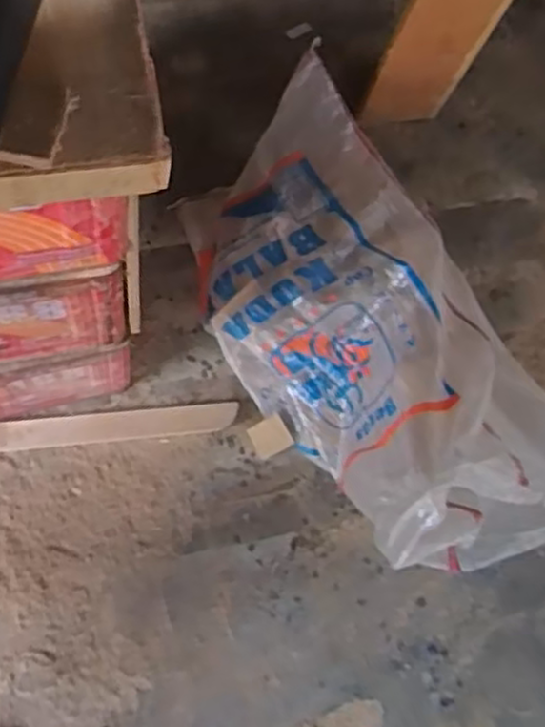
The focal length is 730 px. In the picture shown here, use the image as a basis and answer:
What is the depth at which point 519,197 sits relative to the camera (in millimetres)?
1389

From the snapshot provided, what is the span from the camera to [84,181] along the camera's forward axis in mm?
451

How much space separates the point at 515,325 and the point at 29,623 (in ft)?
3.03

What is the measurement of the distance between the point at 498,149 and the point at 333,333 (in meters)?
0.57

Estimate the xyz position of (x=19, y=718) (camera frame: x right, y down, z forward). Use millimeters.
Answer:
(-349, 479, 1041)

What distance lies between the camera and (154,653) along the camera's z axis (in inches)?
42.64

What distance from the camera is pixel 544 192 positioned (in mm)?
1410

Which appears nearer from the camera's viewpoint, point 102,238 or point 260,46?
point 102,238

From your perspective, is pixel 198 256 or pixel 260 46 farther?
pixel 260 46

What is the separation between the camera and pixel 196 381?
1.19 meters

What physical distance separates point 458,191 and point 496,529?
0.59m

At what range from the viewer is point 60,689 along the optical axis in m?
1.06

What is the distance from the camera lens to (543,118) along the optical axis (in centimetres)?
145.1

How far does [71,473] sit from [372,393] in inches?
18.49

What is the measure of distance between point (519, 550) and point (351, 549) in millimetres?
232

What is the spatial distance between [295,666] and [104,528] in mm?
330

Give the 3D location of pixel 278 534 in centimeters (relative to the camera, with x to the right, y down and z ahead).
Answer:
(0.5, 25.0, 114.9)

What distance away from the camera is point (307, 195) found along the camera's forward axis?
3.737ft

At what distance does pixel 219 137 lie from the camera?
1303 millimetres

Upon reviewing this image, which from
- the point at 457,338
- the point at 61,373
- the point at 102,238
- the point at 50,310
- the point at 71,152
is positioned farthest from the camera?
the point at 457,338

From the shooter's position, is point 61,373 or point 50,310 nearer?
point 50,310

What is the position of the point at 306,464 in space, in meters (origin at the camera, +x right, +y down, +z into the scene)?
(0.048, 0.150, 1.183)

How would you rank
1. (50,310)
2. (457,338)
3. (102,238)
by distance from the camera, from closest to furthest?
(102,238) < (50,310) < (457,338)
